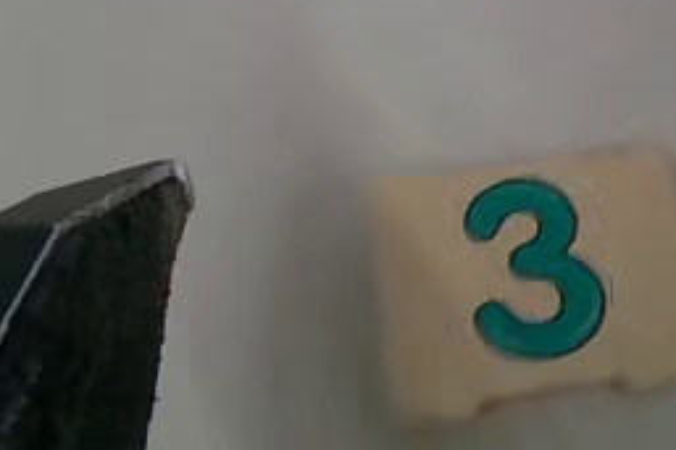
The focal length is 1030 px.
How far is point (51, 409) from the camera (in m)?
0.069
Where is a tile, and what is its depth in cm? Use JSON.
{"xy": [532, 277], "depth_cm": 11.5}
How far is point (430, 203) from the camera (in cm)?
12.0
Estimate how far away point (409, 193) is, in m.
0.121
